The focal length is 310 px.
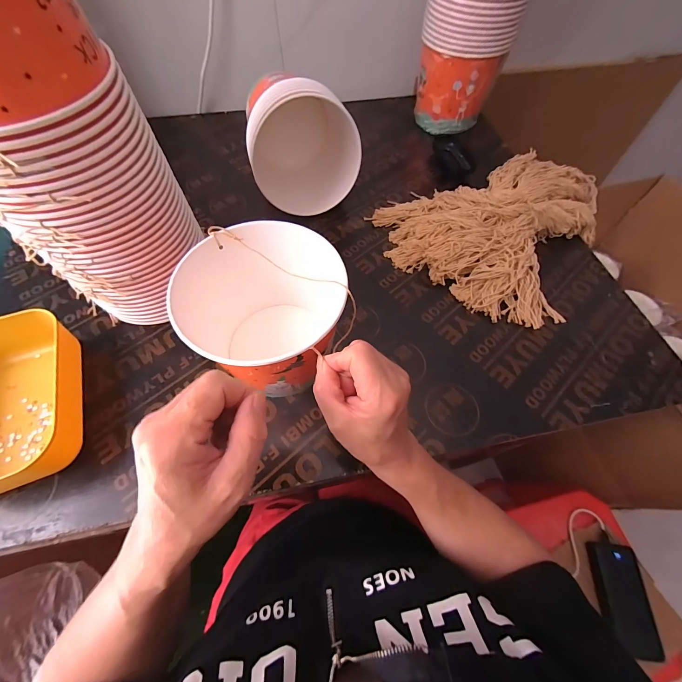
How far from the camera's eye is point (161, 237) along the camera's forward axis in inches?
14.70

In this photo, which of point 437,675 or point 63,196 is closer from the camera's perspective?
point 437,675

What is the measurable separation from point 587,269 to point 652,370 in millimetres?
170

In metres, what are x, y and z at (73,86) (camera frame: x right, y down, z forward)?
(-0.195, -0.186, 0.223)

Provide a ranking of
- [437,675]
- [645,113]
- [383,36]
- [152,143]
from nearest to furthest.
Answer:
[437,675] → [152,143] → [383,36] → [645,113]

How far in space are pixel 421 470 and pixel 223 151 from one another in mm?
676

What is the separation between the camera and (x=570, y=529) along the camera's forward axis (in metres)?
0.59

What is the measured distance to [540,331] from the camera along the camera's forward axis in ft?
1.36

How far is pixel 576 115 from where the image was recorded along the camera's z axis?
1117 millimetres

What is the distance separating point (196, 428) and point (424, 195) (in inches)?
21.71

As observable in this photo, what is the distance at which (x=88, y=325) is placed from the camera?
0.42m

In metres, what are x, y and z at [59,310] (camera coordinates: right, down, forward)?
(-0.395, -0.043, 0.430)

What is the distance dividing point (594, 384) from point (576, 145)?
4.037 feet

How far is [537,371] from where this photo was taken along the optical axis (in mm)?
389

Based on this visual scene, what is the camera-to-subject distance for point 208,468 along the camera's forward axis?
0.18 metres

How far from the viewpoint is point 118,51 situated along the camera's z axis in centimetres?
54.8

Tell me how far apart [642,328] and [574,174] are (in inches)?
10.30

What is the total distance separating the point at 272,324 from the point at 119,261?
0.596 feet

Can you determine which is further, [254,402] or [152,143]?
[152,143]

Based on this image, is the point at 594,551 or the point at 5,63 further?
the point at 594,551

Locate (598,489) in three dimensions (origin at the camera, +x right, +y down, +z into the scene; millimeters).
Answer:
(610, 351, 722)

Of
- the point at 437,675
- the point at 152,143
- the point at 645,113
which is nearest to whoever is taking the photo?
the point at 437,675

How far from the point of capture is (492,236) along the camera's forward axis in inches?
17.50
